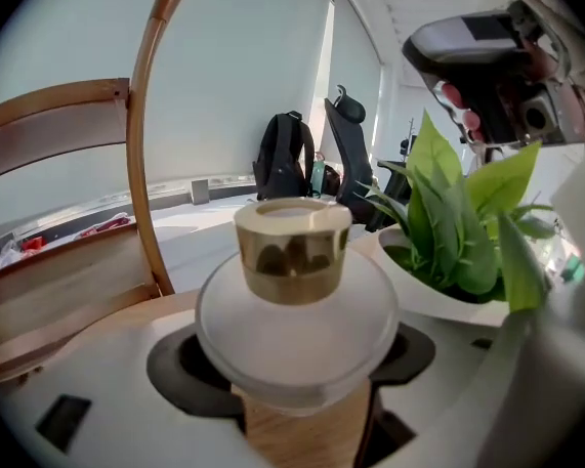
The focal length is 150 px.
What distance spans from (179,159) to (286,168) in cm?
50.7

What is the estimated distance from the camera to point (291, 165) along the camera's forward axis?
85.6cm

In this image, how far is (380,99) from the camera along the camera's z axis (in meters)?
1.91

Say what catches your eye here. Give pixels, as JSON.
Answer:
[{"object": "container", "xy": [295, 344]}]

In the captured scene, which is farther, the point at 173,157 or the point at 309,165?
the point at 309,165

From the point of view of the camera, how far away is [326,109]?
26.88 inches

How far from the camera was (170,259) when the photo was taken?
0.40m

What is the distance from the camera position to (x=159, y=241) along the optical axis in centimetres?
36.0

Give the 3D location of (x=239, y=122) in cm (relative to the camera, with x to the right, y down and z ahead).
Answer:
(-25.8, -53.0, 61.7)

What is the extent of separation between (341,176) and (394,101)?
2.62 meters

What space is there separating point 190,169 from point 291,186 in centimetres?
51.7

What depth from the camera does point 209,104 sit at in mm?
480

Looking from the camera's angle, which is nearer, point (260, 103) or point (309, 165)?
point (260, 103)

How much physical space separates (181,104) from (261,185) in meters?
0.49

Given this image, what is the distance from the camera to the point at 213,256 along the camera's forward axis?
52.5cm

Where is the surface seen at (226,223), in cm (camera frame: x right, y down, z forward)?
(-22.9, -3.5, 51.7)

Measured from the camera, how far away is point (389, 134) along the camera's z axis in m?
2.23
